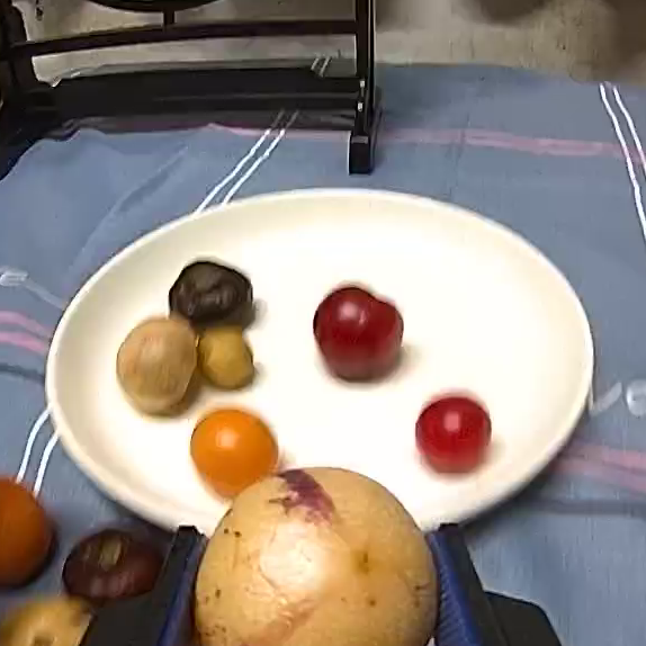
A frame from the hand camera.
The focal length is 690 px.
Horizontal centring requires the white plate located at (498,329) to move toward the left.
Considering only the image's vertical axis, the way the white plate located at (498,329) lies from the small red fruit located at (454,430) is up.
